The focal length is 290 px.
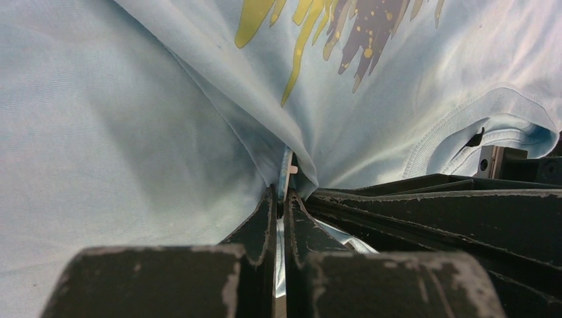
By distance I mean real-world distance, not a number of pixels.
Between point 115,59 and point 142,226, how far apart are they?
72 mm

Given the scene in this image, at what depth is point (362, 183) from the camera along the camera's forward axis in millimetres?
182

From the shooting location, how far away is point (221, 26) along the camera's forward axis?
119 mm

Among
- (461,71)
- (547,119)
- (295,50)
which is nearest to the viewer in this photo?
(295,50)

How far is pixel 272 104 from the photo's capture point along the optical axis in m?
0.135

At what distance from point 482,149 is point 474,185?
0.128 meters

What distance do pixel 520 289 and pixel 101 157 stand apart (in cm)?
14.8

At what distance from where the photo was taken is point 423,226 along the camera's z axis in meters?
0.103

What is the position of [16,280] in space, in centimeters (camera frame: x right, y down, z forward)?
(-10.6, 4.8, 11.3)

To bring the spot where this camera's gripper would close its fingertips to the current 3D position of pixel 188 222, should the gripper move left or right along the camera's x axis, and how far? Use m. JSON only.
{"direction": "left", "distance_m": 0.045}

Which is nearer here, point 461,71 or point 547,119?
point 461,71

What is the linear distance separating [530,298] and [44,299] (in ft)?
0.571

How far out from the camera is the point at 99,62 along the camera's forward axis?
103mm

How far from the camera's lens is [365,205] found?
12.0 cm

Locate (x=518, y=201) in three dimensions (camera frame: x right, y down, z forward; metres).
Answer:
(0.068, 0.012, 0.083)

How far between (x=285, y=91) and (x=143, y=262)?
0.117 metres

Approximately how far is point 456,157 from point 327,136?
4.84 inches

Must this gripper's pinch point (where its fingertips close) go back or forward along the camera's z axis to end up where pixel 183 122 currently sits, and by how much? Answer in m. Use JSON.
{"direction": "back", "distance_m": 0.026}

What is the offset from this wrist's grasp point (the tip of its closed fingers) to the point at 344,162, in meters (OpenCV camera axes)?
(0.037, -0.017, 0.022)

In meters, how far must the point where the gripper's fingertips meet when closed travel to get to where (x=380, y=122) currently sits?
0.079

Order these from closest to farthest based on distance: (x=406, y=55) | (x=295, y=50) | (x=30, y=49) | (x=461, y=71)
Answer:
(x=30, y=49) < (x=295, y=50) < (x=406, y=55) < (x=461, y=71)

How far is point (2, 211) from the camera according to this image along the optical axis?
104 millimetres

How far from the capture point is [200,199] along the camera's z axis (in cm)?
13.9

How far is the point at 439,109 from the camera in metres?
0.199

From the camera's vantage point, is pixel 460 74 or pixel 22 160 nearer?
pixel 22 160

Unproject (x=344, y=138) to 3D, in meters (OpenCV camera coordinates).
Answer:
(0.034, -0.012, 0.167)

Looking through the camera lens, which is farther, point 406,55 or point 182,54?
point 406,55
